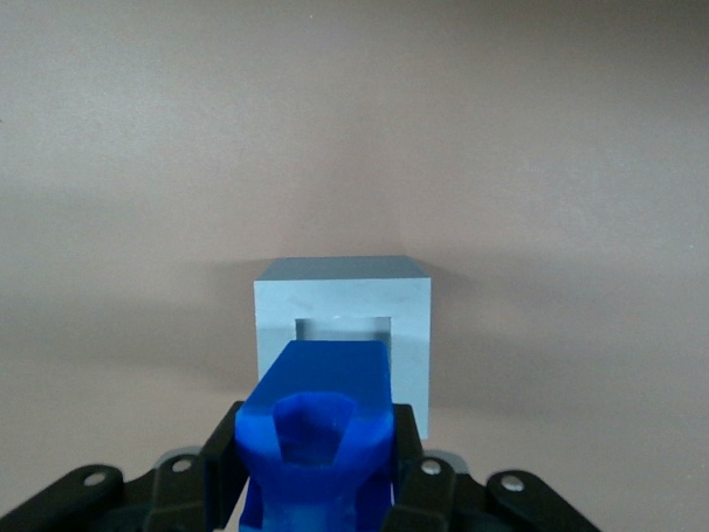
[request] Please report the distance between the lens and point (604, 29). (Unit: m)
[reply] 0.291 m.
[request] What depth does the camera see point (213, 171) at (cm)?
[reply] 29.7 cm.
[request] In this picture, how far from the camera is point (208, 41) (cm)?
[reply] 28.4 cm.
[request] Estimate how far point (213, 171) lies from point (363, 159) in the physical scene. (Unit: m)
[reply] 0.099 m.
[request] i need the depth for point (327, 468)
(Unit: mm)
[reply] 118 mm.
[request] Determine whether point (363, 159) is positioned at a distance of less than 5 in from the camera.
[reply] No.
